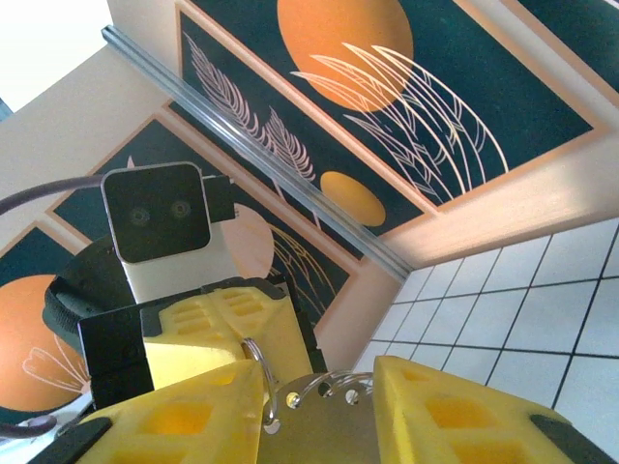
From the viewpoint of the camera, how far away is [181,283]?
178 millimetres

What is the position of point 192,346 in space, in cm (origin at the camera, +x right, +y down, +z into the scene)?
(-3.3, 3.1, 10.8)

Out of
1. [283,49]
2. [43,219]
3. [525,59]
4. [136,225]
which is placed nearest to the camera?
[136,225]

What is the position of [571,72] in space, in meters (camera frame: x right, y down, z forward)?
(0.280, -0.174, 0.404)

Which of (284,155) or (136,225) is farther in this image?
(284,155)

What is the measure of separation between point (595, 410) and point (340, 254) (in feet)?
2.15

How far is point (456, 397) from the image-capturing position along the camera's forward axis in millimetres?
70

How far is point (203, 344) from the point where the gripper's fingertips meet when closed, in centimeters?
3.6

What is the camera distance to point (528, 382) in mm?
424

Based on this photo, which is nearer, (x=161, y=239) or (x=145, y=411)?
(x=145, y=411)

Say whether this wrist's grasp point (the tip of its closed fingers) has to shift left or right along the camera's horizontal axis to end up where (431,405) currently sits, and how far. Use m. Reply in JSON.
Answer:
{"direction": "right", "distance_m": 0.020}

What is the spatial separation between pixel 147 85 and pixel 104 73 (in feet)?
0.32

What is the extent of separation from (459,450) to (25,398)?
0.91 m

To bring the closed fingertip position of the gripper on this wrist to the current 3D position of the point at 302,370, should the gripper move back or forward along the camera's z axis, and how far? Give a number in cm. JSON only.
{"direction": "forward", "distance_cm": 3.0}

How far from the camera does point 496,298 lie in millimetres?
576

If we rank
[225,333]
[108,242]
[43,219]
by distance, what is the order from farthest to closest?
[43,219]
[108,242]
[225,333]

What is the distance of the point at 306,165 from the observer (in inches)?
35.05

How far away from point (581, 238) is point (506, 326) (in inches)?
6.04

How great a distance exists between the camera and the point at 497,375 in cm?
46.9

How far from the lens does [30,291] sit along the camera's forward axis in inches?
29.77

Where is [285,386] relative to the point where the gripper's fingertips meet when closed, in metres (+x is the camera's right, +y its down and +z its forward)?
(-0.009, 0.008, 0.014)

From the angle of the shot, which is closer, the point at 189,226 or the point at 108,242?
the point at 189,226

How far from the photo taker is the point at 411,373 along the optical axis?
80 millimetres

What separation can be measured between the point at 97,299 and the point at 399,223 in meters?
0.71

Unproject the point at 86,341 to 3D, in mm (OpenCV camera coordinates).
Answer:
(-91, 43, 155)

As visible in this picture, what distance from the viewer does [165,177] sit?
17.4 centimetres

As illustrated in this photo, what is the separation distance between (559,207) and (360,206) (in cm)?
42.1
